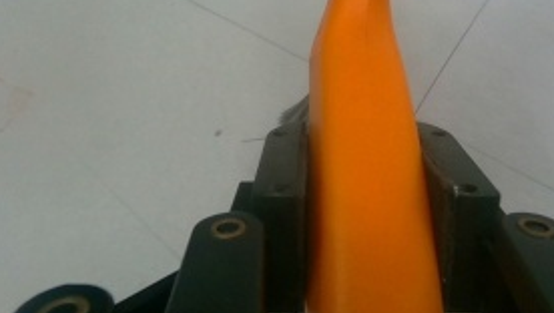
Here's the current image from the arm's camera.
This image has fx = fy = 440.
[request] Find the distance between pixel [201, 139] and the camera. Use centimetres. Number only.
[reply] 18.4
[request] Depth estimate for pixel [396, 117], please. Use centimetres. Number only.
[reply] 9.2
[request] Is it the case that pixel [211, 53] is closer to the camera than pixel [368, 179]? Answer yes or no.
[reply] no
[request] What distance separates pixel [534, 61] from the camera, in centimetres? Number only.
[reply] 15.5
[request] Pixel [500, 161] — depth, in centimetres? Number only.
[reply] 14.3
